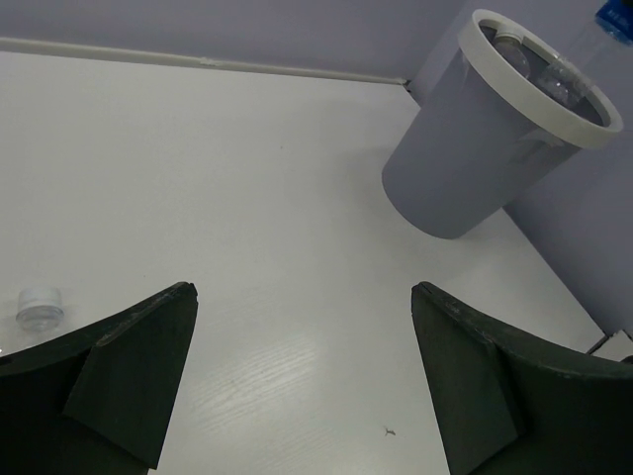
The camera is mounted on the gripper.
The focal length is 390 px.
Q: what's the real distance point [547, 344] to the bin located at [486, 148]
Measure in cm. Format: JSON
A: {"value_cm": 48.5}
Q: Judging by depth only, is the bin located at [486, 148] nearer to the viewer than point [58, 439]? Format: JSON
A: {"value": false}
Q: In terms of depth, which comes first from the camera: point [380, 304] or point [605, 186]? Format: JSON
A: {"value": "point [380, 304]"}
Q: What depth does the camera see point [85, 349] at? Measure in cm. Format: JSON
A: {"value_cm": 8.1}
